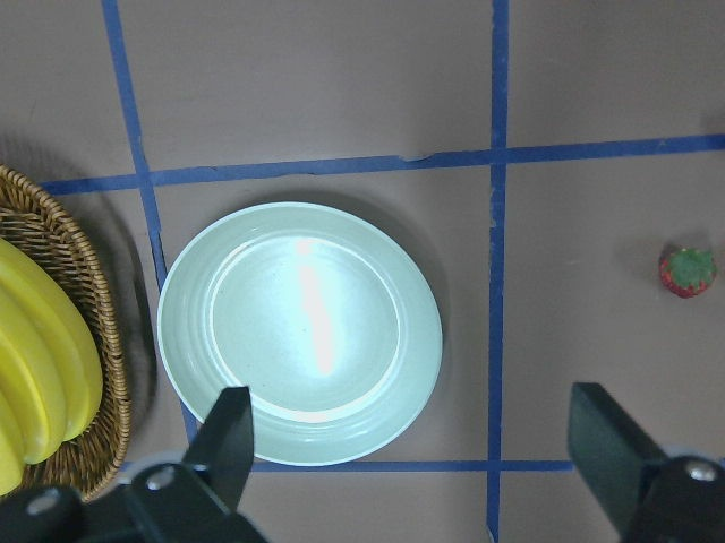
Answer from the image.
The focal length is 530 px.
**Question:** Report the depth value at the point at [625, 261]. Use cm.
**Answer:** 35.4 centimeters

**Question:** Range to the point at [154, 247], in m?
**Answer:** 0.376 meters

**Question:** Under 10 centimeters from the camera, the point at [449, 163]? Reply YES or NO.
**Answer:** NO

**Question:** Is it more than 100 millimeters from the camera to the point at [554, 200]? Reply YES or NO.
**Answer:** YES

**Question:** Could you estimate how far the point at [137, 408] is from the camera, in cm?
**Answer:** 42.1 centimeters

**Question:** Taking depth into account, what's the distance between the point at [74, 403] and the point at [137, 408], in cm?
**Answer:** 5.8 centimeters

